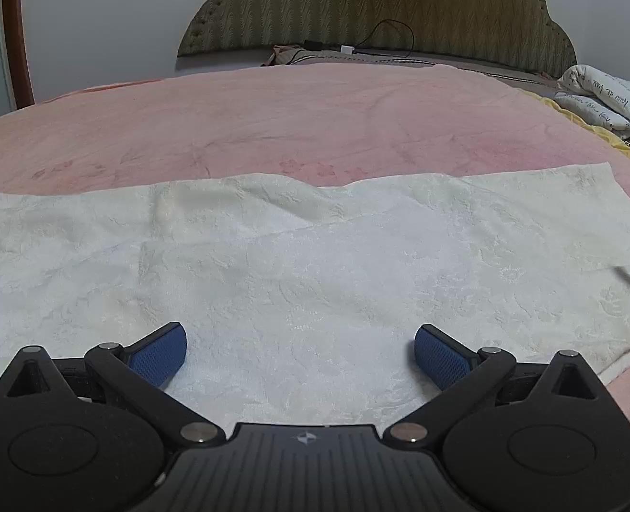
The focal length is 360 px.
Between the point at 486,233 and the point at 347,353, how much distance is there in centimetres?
13.1

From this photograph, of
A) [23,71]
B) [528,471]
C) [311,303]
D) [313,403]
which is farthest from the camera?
[23,71]

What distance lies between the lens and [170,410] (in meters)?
0.070

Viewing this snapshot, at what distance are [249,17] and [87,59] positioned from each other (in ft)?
2.420

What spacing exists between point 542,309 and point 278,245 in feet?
0.496

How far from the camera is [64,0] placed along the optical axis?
96.2 cm

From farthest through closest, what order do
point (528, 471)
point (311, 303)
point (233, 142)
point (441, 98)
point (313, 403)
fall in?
point (441, 98), point (233, 142), point (311, 303), point (313, 403), point (528, 471)

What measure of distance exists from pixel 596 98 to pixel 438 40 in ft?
2.978

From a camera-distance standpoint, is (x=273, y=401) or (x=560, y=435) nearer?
(x=560, y=435)

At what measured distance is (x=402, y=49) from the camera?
54.89 inches

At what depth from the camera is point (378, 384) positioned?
5.32 inches

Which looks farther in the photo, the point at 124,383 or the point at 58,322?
the point at 58,322

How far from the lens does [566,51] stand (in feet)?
5.006

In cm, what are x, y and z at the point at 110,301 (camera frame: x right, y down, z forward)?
(-10.4, 2.4, 16.2)

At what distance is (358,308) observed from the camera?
0.546 feet

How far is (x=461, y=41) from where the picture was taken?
142.1 centimetres

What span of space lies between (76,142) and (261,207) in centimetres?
29.6

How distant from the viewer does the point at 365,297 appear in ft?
0.562

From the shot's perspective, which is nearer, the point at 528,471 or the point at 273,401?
the point at 528,471

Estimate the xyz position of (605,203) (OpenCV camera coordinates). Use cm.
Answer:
(28.3, -4.9, 26.2)

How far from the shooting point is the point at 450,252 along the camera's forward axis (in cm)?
19.9

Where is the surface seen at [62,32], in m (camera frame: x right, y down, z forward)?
(-1.096, -0.971, 1.046)

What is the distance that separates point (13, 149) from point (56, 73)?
51.37 inches
